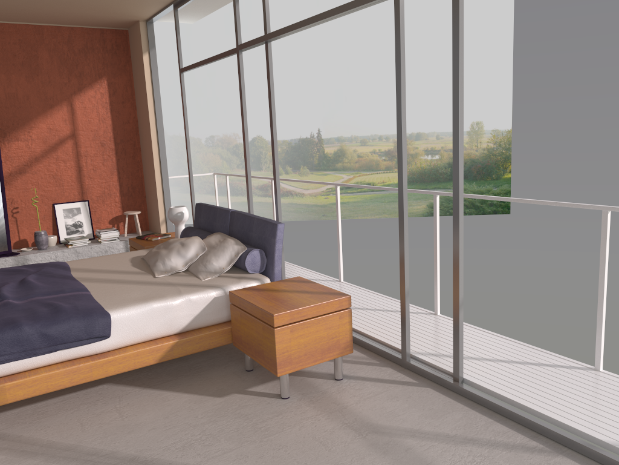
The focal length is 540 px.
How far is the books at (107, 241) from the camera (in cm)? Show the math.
Opposite edges: (98, 241), (119, 240)
Real span ≈ 29.2 cm
Span in the image = sqrt((119 - 98)^2 + (241 - 240)^2) = 21 px
Distance = focal length * real span / span in the image = 540 * 29.2 / 21 = 750.9 cm
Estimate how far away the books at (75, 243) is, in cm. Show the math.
Opposite edges: (63, 243), (91, 242)
Real span ≈ 37.3 cm
Span in the image = sqrt((91 - 63)^2 + (243 - 242)^2) = 28 px
Distance = focal length * real span / span in the image = 540 * 37.3 / 28 = 719.4 cm
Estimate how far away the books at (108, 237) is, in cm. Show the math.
Opposite edges: (99, 238), (119, 235)
Real span ≈ 28.3 cm
Span in the image = sqrt((119 - 99)^2 + (238 - 235)^2) = 20 px
Distance = focal length * real span / span in the image = 540 * 28.3 / 20 = 764.1 cm
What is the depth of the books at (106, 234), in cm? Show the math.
Opposite edges: (95, 235), (119, 233)
Real span ≈ 33.4 cm
Span in the image = sqrt((119 - 95)^2 + (235 - 233)^2) = 24 px
Distance = focal length * real span / span in the image = 540 * 33.4 / 24 = 751.5 cm
